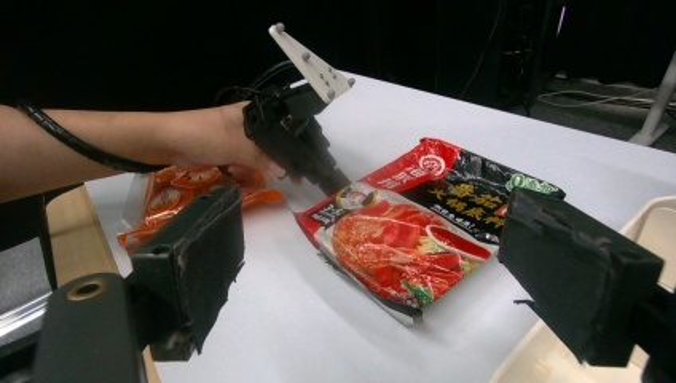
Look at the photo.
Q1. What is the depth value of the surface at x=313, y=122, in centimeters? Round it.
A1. 34

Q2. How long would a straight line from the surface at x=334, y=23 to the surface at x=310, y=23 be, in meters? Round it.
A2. 0.13

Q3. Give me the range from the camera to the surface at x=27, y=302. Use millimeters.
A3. 1181

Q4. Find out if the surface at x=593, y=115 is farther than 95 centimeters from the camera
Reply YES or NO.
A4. YES

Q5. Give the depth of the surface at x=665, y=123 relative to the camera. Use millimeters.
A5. 1453

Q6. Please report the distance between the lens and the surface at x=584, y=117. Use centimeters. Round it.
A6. 165

